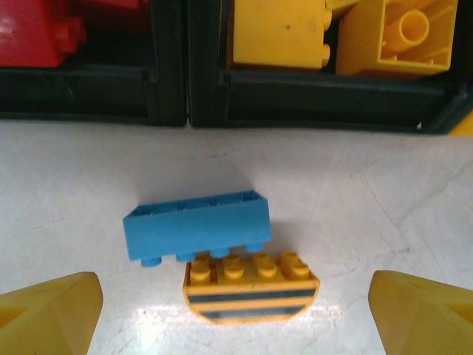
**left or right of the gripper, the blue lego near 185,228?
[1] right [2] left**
2

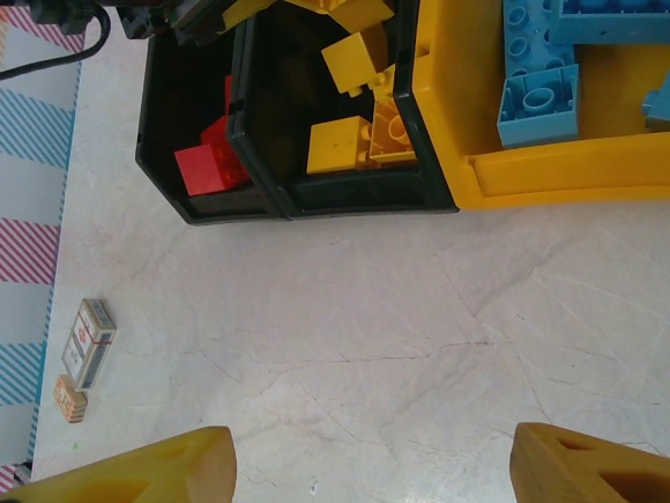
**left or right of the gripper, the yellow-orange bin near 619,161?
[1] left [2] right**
2

